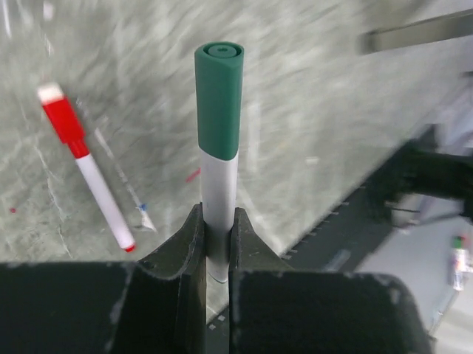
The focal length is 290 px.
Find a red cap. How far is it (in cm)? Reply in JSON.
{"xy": [60, 112], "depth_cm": 15.3}
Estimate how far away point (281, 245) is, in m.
0.298
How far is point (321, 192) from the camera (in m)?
0.321
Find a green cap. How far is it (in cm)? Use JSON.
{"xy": [219, 59], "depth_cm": 6.9}
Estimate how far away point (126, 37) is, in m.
0.176
